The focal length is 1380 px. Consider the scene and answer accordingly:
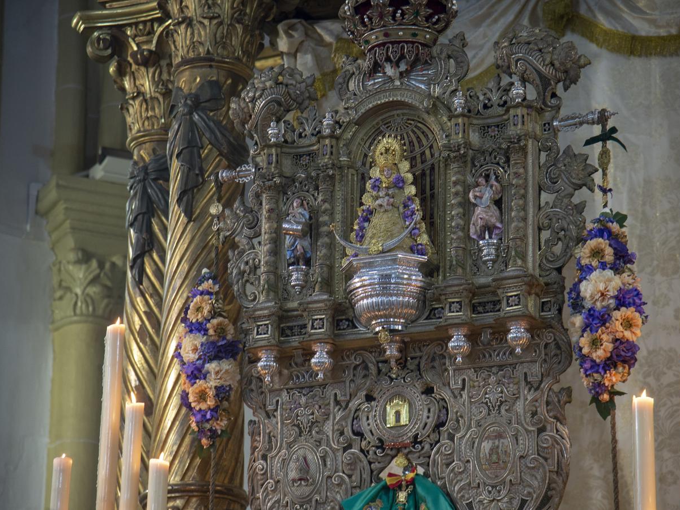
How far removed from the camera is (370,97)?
5.95 metres

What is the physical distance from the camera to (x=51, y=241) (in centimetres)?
874

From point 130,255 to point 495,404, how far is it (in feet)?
8.17

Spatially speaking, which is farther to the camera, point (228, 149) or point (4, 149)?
point (4, 149)

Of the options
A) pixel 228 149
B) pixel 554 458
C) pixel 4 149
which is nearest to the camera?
pixel 554 458

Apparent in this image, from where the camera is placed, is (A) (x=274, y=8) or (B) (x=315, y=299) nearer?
(B) (x=315, y=299)

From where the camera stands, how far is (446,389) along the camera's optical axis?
18.5ft

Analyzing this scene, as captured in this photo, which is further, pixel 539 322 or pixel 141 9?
pixel 141 9

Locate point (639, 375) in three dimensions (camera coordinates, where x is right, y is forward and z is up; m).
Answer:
(1.38, 6.35, -0.55)

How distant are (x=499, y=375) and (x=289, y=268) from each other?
105cm

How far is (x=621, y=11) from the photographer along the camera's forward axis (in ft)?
22.2

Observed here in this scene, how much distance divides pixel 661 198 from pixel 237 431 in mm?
2306

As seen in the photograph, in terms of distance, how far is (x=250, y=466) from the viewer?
595 centimetres

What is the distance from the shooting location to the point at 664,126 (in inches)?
261

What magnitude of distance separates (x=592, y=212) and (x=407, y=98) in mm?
1338

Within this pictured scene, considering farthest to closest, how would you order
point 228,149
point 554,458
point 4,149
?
point 4,149
point 228,149
point 554,458

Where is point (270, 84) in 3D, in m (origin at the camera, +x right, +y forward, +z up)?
(-0.31, 6.13, 0.76)

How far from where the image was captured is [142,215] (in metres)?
7.18

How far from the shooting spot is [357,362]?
5.87 metres

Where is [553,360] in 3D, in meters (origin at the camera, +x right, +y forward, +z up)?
(0.84, 5.46, -0.42)

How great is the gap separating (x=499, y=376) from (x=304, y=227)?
3.56 ft

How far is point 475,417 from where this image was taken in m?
5.55

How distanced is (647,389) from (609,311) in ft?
4.04
